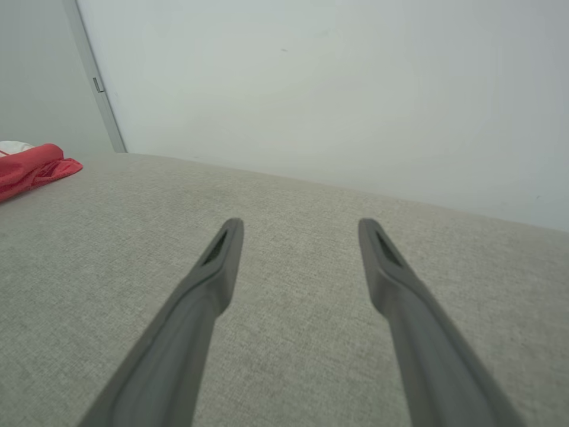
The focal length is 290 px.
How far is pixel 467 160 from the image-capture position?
0.423 m

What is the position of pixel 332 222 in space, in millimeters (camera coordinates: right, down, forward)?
(47, 8, 285)

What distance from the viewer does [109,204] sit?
34.0 centimetres

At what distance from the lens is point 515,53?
34.2 cm

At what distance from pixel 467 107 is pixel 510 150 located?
0.086m

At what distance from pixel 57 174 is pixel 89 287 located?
1.005ft

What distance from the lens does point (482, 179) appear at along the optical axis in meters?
0.424

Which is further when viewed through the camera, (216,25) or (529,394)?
(216,25)

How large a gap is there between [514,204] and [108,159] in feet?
2.226

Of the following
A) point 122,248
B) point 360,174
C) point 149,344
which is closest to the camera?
point 149,344

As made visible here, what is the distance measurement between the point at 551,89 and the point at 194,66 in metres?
0.609

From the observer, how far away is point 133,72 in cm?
70.1

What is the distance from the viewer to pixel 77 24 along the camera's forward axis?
690 mm

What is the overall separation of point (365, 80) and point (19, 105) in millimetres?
743

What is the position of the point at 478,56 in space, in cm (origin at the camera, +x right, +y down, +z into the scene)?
(25.7, -20.9, 36.3)

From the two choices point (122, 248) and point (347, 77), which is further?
point (347, 77)

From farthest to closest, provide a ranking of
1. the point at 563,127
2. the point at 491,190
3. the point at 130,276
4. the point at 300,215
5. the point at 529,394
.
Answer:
the point at 491,190
the point at 563,127
the point at 300,215
the point at 130,276
the point at 529,394

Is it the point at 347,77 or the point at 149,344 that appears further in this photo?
the point at 347,77

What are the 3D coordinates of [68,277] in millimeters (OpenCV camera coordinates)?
(-173, 51, 233)

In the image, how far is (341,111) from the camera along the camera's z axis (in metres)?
0.490

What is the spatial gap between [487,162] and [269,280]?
1.275 feet

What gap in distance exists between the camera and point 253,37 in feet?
1.670

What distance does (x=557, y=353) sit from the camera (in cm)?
15.2
